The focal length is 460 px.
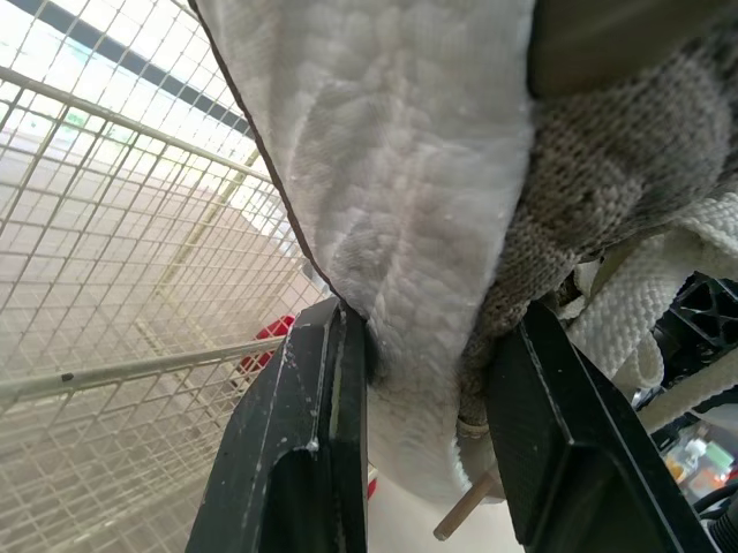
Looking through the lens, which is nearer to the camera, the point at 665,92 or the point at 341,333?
the point at 665,92

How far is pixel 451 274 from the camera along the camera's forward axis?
0.213ft

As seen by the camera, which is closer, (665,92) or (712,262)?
(665,92)

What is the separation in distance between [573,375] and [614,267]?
0.116ft

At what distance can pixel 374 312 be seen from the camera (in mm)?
78

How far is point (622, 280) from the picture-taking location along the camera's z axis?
0.286 ft

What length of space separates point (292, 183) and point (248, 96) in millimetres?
15

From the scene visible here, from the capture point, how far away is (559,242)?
0.06 metres

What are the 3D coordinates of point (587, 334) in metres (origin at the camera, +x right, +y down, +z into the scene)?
(0.039, 0.011, 0.084)

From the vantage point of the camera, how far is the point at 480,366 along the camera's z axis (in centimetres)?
7.8

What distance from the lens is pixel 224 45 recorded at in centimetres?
6.9

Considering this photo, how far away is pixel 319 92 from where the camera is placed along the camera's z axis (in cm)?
6.5

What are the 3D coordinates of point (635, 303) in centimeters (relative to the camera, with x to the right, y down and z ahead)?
(4.9, 0.5, 8.6)

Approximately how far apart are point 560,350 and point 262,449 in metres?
0.04

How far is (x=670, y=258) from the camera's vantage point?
0.09 metres

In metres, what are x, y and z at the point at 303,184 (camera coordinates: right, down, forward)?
(-0.011, -0.015, 0.075)

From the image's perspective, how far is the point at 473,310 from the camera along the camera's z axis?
0.222 ft

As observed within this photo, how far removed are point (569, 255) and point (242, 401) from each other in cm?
5.1

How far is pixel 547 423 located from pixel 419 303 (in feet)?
0.08

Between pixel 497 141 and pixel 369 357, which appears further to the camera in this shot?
pixel 369 357

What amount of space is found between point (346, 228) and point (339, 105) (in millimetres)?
19
